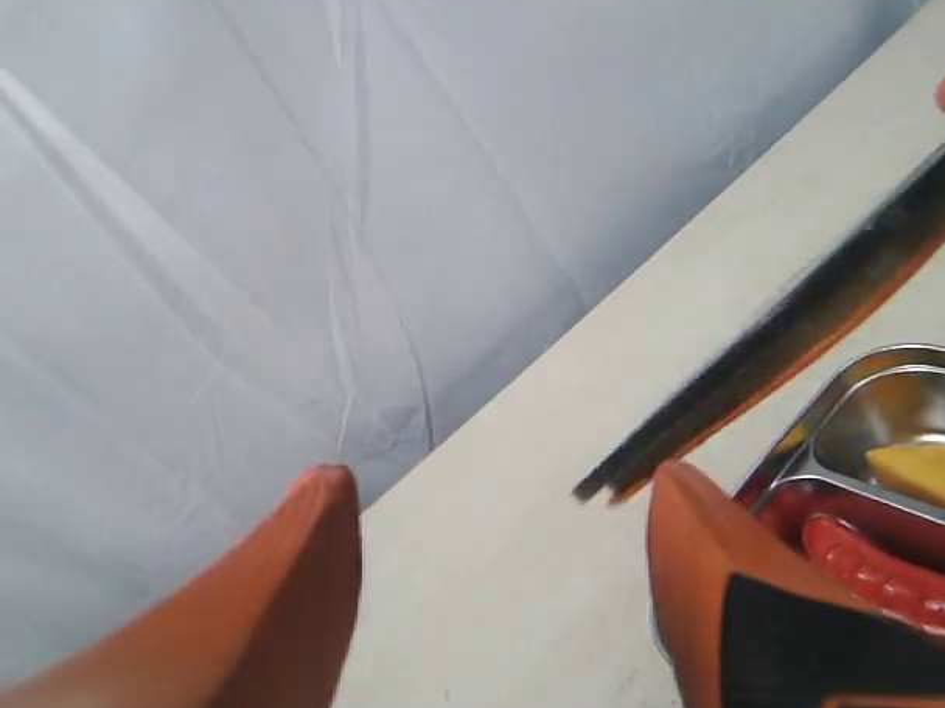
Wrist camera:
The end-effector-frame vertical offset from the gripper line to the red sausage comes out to 165 millimetres down.
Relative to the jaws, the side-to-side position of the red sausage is 194 millimetres right.
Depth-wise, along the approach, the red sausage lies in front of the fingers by 175 millimetres.
